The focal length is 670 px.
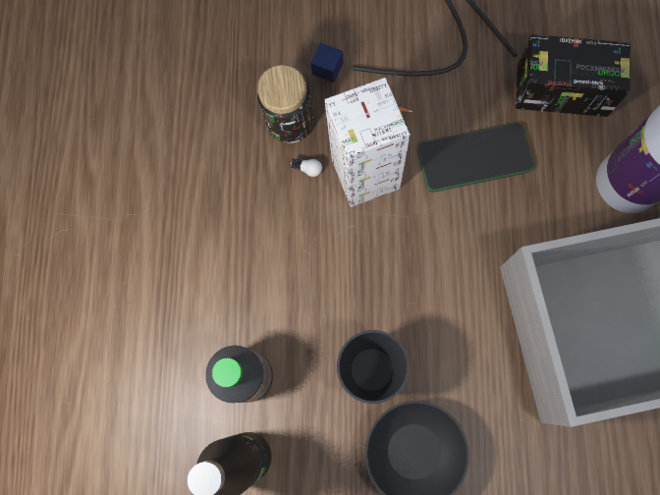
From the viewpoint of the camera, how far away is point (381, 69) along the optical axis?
36.32 inches

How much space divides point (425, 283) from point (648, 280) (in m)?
0.286

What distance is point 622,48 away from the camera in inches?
32.86

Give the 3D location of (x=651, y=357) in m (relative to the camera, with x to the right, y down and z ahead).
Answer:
(0.403, 0.139, 0.823)

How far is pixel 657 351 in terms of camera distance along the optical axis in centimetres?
82.5

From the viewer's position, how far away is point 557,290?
0.847m

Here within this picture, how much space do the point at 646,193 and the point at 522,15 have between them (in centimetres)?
32.1

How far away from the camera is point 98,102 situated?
93.7 cm

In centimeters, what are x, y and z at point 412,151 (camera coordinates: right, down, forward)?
(11.1, -13.0, 90.0)

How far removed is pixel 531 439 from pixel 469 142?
0.389 metres

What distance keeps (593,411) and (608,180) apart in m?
0.297

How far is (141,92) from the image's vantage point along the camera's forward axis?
3.074 ft

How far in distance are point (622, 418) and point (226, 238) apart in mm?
550

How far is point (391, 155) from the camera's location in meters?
0.748

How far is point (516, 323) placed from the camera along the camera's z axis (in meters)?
0.837

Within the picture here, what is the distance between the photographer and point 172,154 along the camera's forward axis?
36.01 inches

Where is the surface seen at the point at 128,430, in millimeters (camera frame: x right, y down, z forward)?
(-250, 227, 836)
